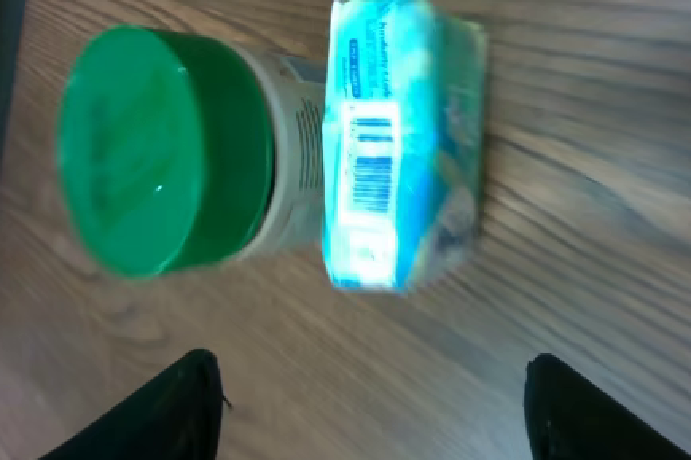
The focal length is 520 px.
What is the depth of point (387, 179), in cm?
13.0
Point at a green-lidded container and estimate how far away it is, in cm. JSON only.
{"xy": [175, 142], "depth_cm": 12.2}
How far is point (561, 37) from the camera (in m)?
0.15
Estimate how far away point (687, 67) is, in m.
0.14
